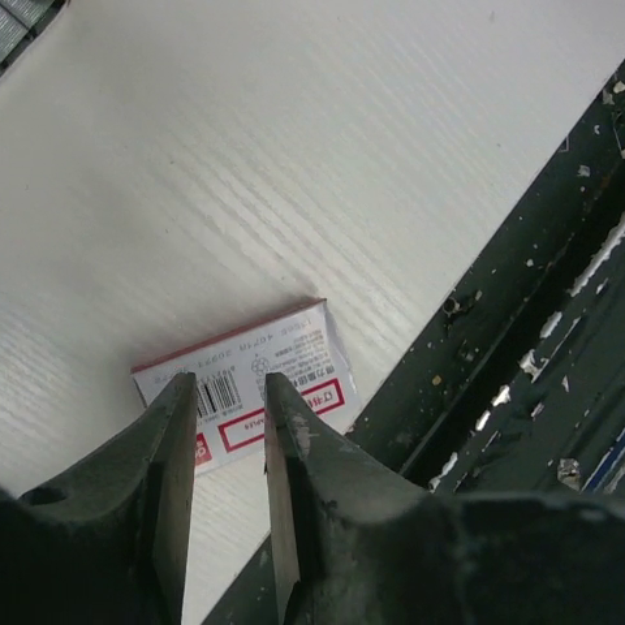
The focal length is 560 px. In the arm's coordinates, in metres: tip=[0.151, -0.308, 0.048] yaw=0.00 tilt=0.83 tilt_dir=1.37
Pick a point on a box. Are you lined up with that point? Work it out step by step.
Box: at (287, 344)
Where the gripper would land, going straight down: (210, 367)
Gap right in the picture ≈ 0.025 m
Gap up in the picture ≈ 0.006 m
Picture right, in the arm's axes = (cos(yaw), sin(yaw)) = (cos(0.00), sin(0.00)) = (1.000, 0.000)
Picture up, in the arm's axes = (-sin(yaw), cos(yaw)) = (0.000, 1.000)
Move = gap right × picture right + gap up × picture up = 0.025 × (1.000, 0.000) + 0.006 × (0.000, 1.000) = (0.025, 0.006) m
New position = tip + move = (0.151, -0.308) + (0.025, 0.006) = (0.176, -0.302) m
Distance to move = √(0.025² + 0.006²) = 0.026 m
Lined up (within 0.02 m)? 0.026 ≥ 0.02, so no
